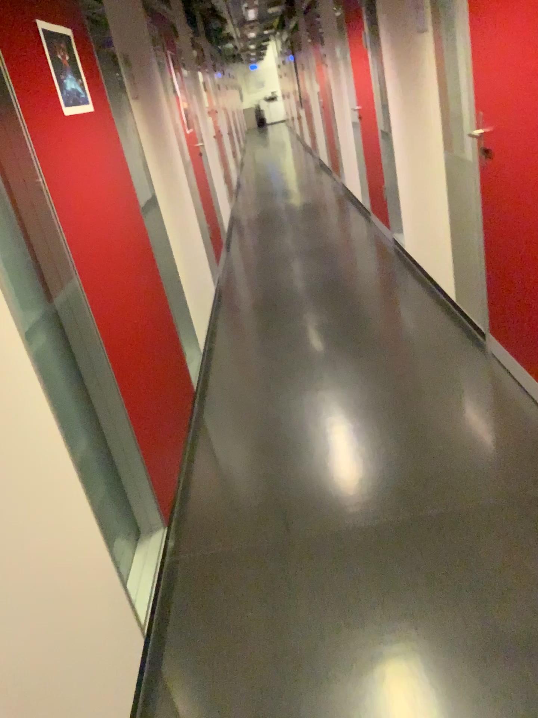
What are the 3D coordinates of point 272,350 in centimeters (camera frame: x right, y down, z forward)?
(2, 0, 354)

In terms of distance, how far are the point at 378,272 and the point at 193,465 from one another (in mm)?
2500

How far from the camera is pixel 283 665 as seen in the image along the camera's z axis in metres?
1.62

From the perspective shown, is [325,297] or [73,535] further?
[325,297]

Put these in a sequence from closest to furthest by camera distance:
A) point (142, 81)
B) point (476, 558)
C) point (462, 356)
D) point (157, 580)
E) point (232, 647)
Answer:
point (232, 647)
point (476, 558)
point (157, 580)
point (462, 356)
point (142, 81)

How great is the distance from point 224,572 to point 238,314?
2.46m

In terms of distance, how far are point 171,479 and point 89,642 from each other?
102cm

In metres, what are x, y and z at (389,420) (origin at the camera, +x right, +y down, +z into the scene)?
(0.53, 0.30, 2.61)

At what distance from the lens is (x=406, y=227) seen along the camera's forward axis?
4.12m

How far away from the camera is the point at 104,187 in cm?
225

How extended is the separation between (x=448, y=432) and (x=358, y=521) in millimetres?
620

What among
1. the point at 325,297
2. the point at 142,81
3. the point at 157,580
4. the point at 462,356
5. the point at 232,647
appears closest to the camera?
the point at 232,647

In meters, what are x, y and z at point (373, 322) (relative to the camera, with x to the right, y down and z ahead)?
(0.64, -0.17, 3.63)

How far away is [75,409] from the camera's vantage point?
67.9 inches

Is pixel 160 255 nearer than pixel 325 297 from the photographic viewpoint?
Yes

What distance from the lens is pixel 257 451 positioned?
2.60 m

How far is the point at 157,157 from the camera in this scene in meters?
3.55

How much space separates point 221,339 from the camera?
12.7 feet

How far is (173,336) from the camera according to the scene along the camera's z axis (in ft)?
9.80

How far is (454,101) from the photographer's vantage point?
8.43ft

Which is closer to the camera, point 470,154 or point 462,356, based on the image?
point 470,154

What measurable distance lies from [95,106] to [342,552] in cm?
189

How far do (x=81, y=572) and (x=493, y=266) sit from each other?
6.67ft
